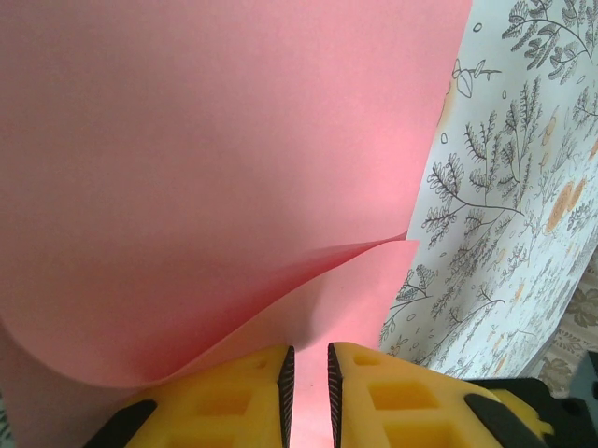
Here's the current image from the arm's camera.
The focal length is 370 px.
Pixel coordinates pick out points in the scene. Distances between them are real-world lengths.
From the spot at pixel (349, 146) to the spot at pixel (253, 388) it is 2 in.
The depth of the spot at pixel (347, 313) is 4 in.
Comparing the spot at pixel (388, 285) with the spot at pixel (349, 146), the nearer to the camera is the spot at pixel (349, 146).
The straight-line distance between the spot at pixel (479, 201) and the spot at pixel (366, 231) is 3 in.
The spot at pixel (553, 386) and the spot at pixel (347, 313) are 28 in apart.
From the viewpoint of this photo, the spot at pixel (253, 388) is 3 in away.
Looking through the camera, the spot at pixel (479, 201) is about 6 in away.
